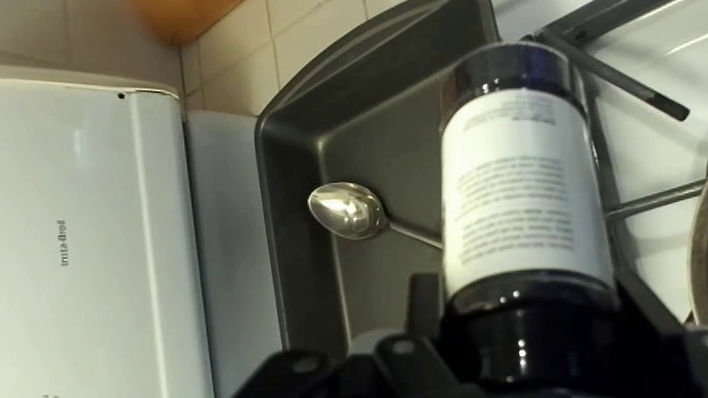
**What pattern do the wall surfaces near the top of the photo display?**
Light tiles with grout lines

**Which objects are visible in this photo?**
A labelled bottle held in a gripper, a metal spoon, a dark rectangular pan, a white appliance and part of a stovetop are visible.

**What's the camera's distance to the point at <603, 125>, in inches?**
15.6 inches

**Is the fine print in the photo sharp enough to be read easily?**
No, it is blurry

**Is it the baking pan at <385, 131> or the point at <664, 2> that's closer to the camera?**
the point at <664, 2>

